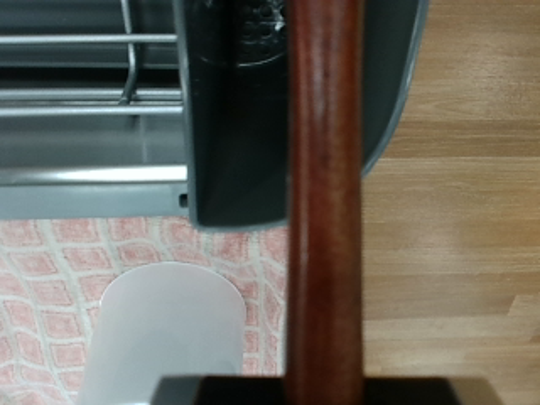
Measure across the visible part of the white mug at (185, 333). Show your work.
Real span ~ 6.8 cm
Edges: (93, 333), (243, 333)
Span in pixels = 243 - 93 = 150 px
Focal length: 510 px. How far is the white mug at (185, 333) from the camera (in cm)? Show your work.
Depth = focal length * real span / span in pixels = 510 * 6.8 / 150 = 23.1 cm
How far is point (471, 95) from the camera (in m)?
0.305
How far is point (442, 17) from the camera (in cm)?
27.5
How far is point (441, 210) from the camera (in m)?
0.359
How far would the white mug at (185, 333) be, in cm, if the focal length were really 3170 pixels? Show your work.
Depth = focal length * real span / span in pixels = 3170 * 6.8 / 150 = 143.7 cm
